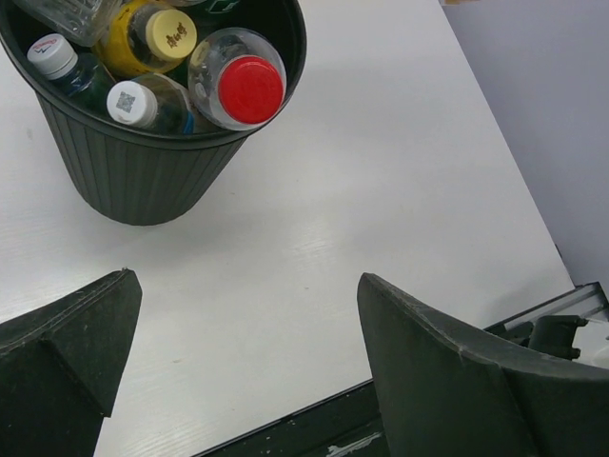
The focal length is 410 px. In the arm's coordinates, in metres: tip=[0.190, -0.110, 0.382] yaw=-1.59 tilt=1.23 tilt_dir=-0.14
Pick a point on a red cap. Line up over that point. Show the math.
Red cap: at (249, 88)
Where the gripper would land: (155, 341)
Offset right in the image ~ 0.004 m
Offset up in the image ~ 0.095 m
Image right, in the arm's axes = (cos(yaw), sin(yaw)) = (cos(-1.59), sin(-1.59)) = (-0.019, -1.000)
Image up, in the arm's axes = (-sin(yaw), cos(yaw)) = (1.000, -0.019)
Move = offset right * image right + offset up * image up = 0.004 * (-0.019, -1.000) + 0.095 * (1.000, -0.019) = (0.095, -0.006) m
New position = tip + move = (0.190, -0.110) + (0.095, -0.006) = (0.285, -0.116) m
Length of the move = sqrt(0.095**2 + (-0.006)**2) = 0.095 m
Lined up before the move (within 0.02 m)? 0.095 >= 0.02, so no
